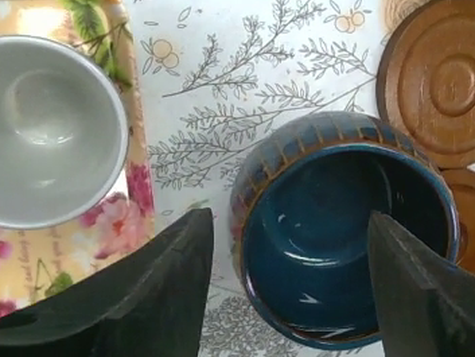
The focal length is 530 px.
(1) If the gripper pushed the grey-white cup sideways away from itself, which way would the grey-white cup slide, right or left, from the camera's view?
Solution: Left.
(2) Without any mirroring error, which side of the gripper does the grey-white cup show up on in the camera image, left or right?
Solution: Left.
